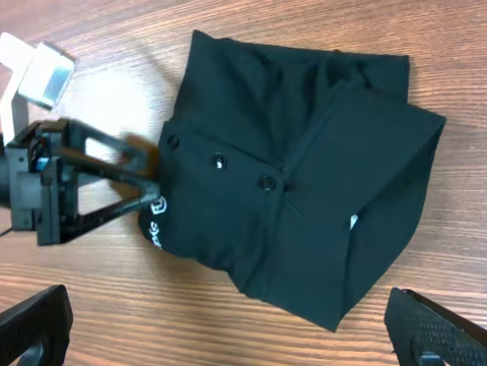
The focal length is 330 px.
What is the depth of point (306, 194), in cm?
25.0
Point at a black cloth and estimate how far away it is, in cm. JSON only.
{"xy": [296, 145], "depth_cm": 25.6}
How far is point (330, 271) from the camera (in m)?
0.25
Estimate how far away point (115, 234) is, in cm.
35.9
